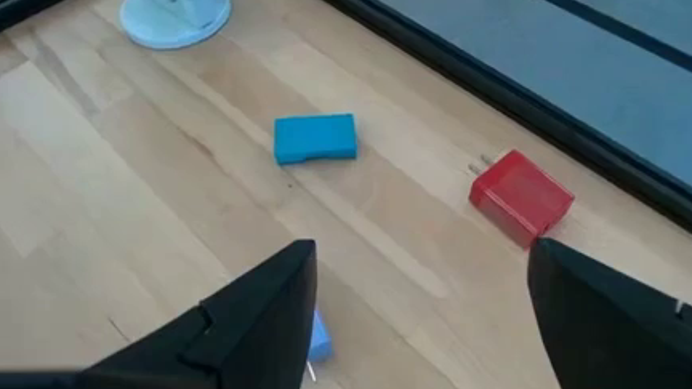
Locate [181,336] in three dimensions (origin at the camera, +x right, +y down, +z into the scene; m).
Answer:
(-0.020, 0.018, 0.067)

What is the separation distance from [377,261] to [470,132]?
0.444 feet

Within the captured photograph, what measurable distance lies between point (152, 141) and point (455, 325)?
27.6 centimetres

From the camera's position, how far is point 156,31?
0.49m

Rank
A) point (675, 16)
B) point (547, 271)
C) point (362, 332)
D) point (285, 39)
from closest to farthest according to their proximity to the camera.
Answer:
point (547, 271) → point (362, 332) → point (285, 39) → point (675, 16)

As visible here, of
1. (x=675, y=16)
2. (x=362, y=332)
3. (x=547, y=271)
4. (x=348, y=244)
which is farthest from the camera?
(x=675, y=16)

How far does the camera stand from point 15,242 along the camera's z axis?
15.20 inches

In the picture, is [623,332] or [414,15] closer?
[623,332]

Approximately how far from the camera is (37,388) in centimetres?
3.7

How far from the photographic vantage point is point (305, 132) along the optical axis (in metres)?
0.40

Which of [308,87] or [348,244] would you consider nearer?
[348,244]

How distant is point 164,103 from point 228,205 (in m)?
0.12

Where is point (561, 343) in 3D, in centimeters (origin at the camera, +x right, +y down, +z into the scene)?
(3.8, 2.6, 9.0)

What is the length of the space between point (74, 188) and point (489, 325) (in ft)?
1.05

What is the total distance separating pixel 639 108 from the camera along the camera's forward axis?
1482 mm

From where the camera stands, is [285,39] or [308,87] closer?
[308,87]

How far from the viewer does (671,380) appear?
61 mm

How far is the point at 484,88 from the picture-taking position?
0.42 m

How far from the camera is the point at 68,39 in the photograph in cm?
50.3

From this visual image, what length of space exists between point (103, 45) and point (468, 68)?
0.34 m

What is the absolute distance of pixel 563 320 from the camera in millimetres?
89

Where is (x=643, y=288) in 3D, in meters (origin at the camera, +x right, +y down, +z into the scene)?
(0.046, 0.015, 0.077)

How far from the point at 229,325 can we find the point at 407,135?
0.36 meters
